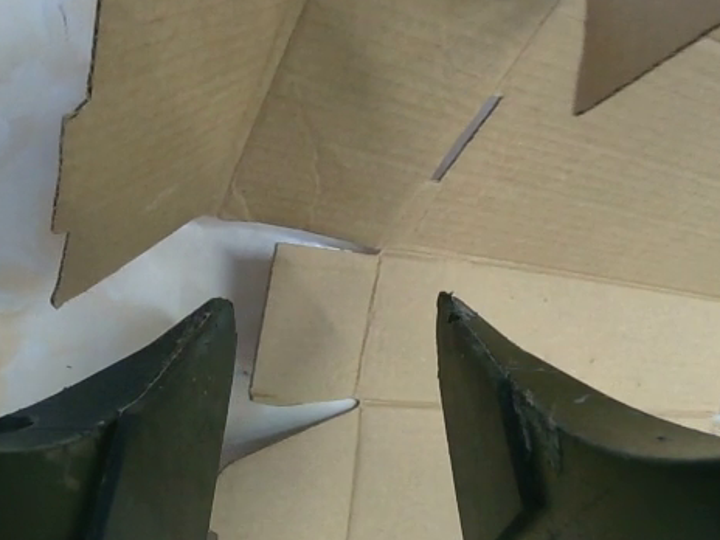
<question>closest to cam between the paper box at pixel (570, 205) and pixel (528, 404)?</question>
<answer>Pixel (528, 404) is nearer.</answer>
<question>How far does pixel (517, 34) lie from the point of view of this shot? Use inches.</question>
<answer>Depth: 5.3 in.</answer>
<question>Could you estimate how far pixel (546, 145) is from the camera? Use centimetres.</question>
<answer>I'd estimate 16.5 cm.</answer>
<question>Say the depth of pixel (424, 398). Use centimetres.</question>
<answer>I'd say 20.0 cm.</answer>
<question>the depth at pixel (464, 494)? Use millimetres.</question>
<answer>The camera is 119 mm from pixel (464, 494).</answer>
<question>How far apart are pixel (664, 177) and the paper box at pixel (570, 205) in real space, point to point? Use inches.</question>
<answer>Straight line: 1.2 in.</answer>
